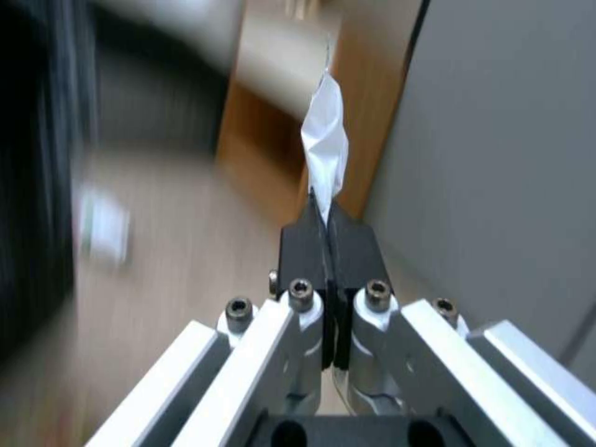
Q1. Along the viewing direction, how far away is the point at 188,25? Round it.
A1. 33 inches

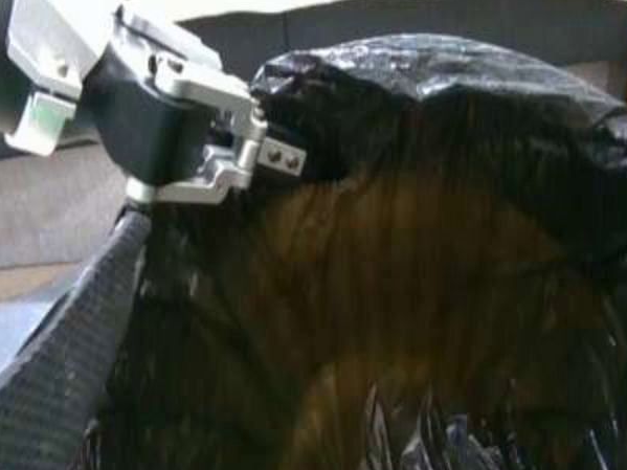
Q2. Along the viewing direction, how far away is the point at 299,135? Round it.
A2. 10 inches

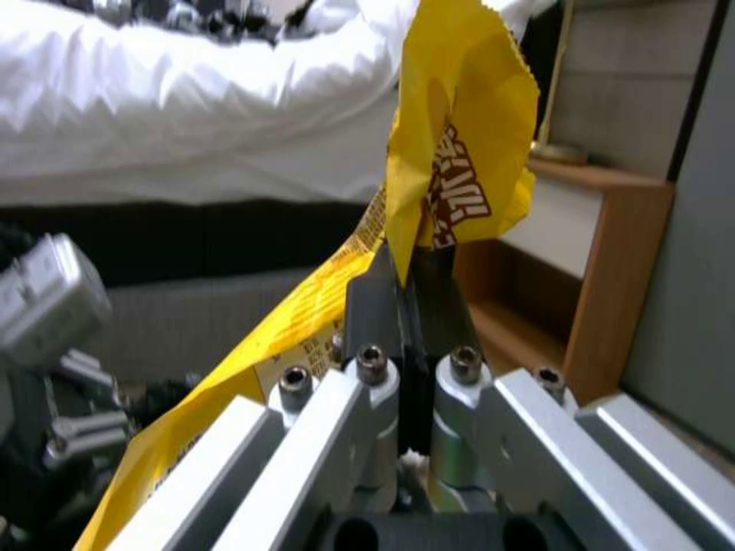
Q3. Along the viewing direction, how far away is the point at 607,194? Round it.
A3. 28 inches

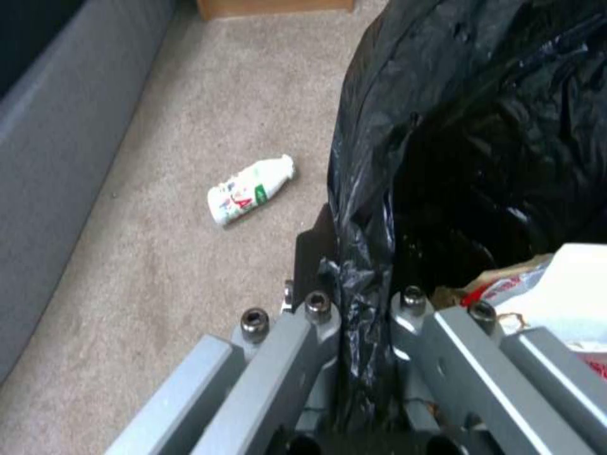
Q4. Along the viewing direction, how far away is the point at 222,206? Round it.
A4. 19 inches

